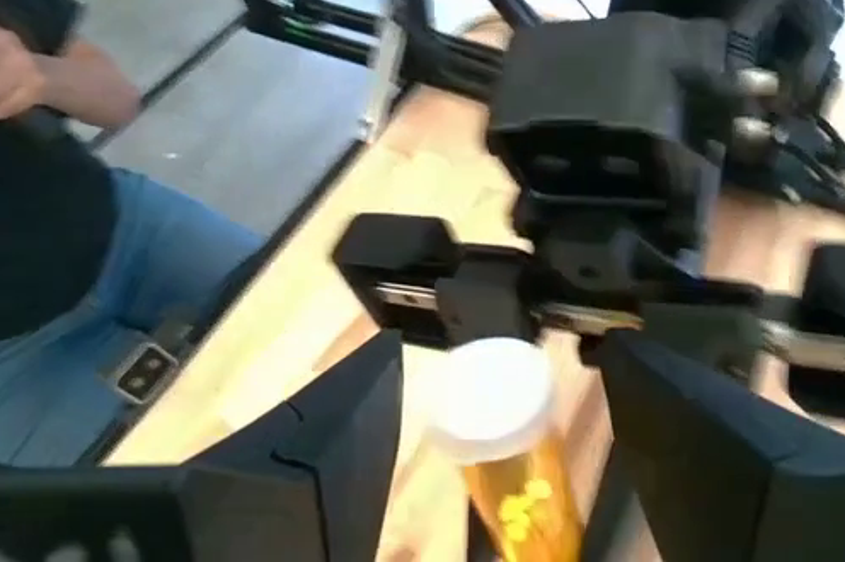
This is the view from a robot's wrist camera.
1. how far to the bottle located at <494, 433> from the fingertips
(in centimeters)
approx. 1.6 cm
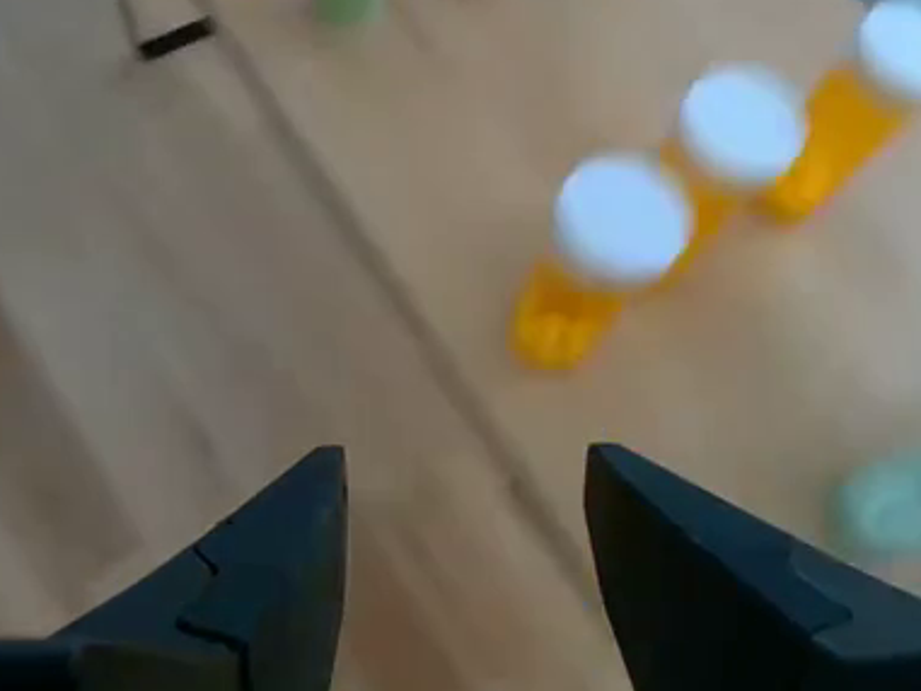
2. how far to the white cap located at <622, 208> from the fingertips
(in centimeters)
approx. 7.0 cm
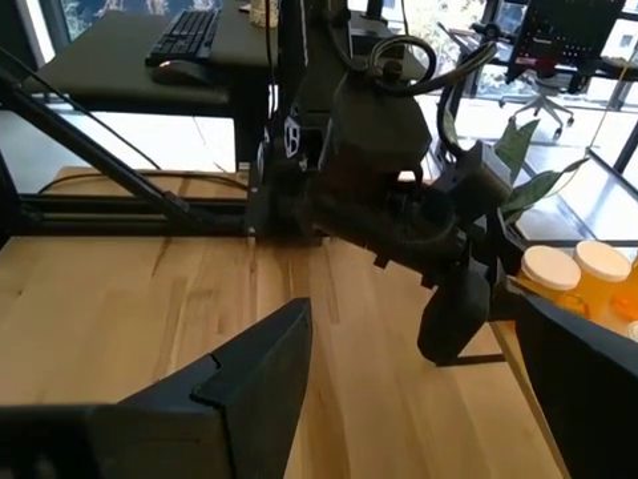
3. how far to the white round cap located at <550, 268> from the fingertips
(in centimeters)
approx. 26.1 cm
